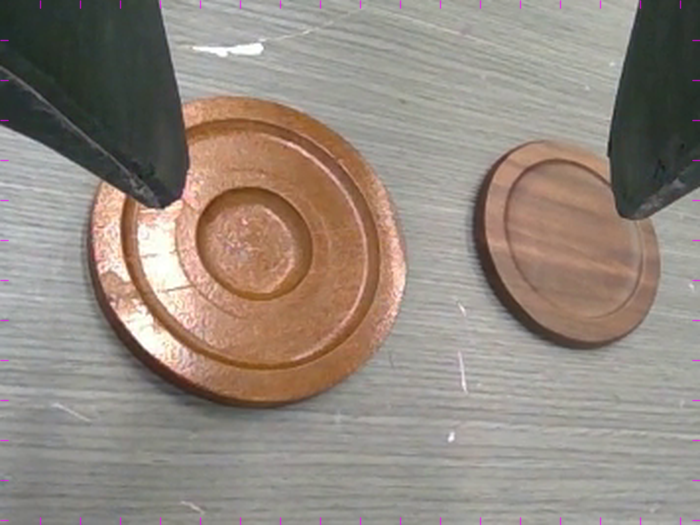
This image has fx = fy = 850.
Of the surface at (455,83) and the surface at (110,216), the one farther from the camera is the surface at (455,83).
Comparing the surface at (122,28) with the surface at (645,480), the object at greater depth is the surface at (645,480).
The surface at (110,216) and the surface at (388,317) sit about 9.9 cm from each other.
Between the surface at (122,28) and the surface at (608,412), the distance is 27.4 cm.
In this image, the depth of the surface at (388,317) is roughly 30.1 cm.
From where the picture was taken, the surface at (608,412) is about 33.7 cm away.
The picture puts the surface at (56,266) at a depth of 27.3 cm.
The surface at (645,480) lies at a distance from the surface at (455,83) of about 18.2 cm.
